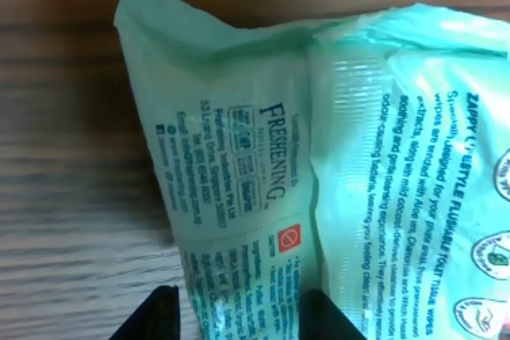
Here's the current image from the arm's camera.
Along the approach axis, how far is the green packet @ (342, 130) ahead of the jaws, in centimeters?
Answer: 0.8 cm
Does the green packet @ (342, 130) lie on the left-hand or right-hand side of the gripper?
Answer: right
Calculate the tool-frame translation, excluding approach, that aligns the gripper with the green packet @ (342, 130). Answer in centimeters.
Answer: right 2.0 cm, up 3.9 cm
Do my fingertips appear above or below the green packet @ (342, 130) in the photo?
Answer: below
